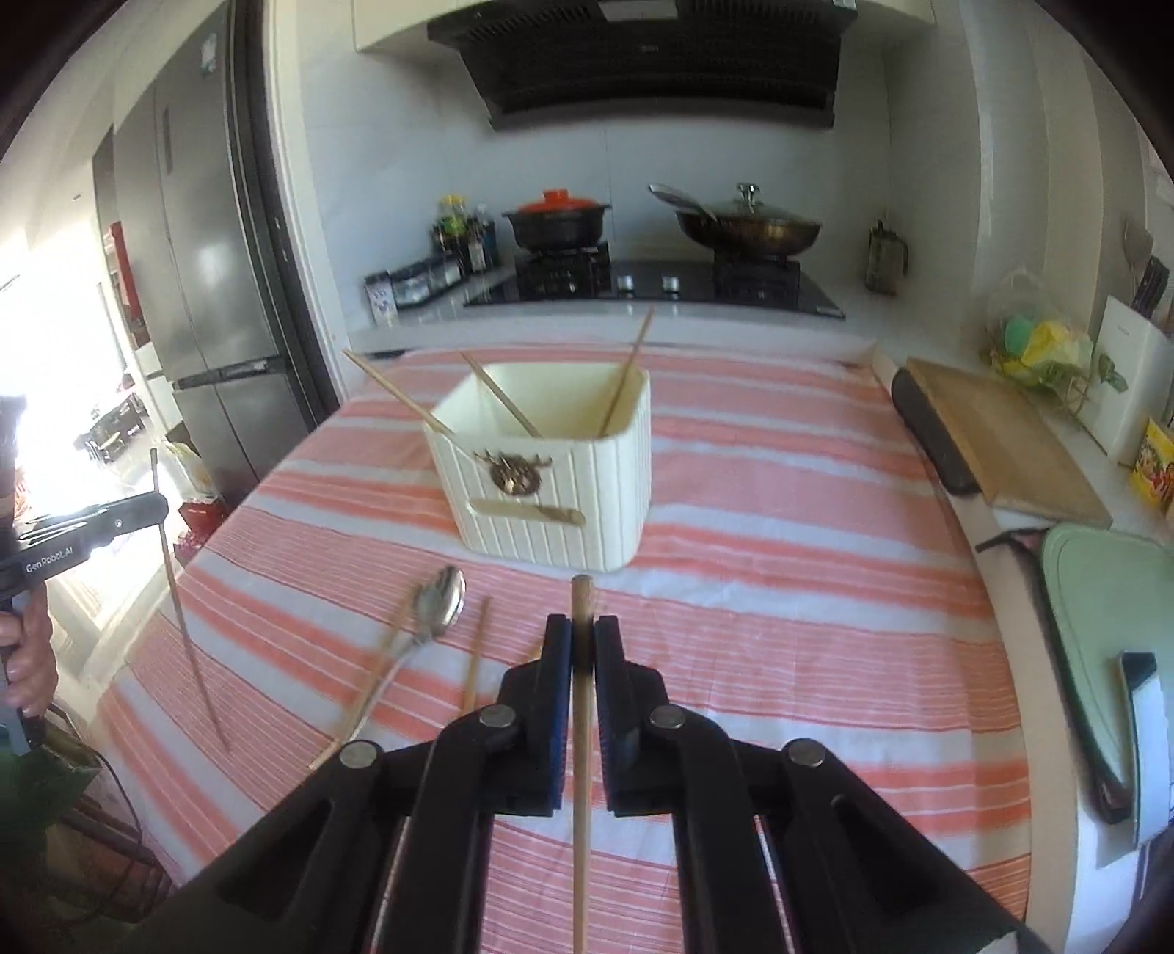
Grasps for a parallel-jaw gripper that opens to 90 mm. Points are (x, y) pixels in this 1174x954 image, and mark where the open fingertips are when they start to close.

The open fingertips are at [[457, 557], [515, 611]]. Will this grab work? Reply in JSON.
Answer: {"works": false, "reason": "slips"}

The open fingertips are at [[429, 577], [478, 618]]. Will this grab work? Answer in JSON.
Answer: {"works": true}

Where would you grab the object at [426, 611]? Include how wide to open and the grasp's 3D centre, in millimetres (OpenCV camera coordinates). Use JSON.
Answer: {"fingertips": [[421, 575], [474, 633]], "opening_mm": 83, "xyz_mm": [-106, 76, 344]}

